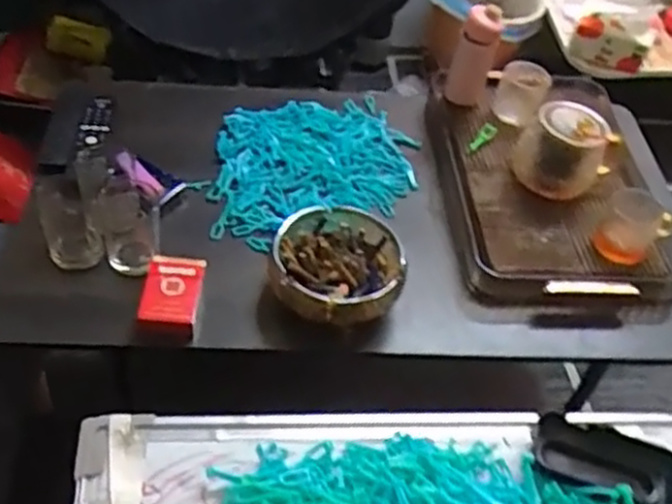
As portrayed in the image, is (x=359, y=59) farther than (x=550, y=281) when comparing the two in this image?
Yes

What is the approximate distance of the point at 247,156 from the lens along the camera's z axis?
963 millimetres

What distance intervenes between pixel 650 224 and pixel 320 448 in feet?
1.596

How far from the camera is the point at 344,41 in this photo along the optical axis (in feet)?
4.396

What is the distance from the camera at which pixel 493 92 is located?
3.399 ft

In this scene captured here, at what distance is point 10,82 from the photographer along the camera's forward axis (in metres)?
1.666

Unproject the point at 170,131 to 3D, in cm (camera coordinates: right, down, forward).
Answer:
(-21.4, -15.6, 99.6)

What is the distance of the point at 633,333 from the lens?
0.863 meters

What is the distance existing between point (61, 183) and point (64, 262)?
0.103 meters

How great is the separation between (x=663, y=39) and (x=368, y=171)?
92.1cm

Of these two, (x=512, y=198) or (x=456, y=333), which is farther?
(x=512, y=198)

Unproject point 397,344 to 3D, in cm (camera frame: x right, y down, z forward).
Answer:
(6.3, 9.6, 80.4)

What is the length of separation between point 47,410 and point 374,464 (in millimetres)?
717

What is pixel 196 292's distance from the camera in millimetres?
793

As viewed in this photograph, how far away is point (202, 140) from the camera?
103.2 centimetres

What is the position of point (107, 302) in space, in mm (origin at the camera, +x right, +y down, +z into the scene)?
(-231, 51, 775)

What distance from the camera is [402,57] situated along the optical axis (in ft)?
5.862

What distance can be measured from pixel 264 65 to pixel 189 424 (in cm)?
101.5

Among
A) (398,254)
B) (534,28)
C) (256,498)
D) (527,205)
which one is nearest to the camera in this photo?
(256,498)

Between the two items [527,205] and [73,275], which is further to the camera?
[527,205]

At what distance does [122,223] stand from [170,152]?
19.5 centimetres

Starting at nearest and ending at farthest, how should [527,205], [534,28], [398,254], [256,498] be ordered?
[256,498] < [398,254] < [527,205] < [534,28]

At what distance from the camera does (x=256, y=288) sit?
829 mm
